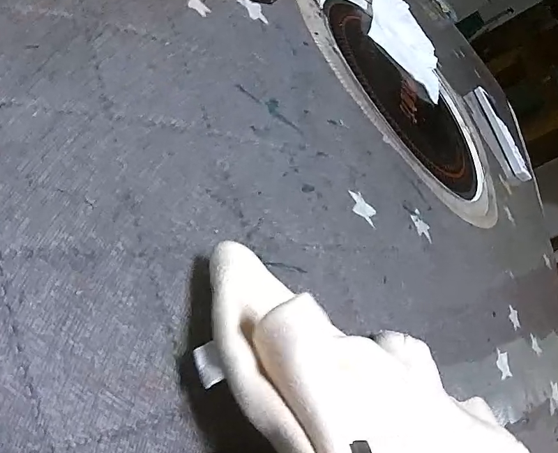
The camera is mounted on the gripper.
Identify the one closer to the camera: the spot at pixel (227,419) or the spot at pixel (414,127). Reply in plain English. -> It looks like the spot at pixel (227,419) is nearer.
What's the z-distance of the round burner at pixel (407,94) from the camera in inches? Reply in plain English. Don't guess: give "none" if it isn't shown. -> Estimated at 19 inches.
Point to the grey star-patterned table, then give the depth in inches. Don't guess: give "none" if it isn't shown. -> (3,198), 5 inches
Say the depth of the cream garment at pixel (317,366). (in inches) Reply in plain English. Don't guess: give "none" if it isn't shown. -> Approximately 6 inches.
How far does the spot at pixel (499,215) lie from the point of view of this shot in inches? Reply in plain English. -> Looks like 20 inches.
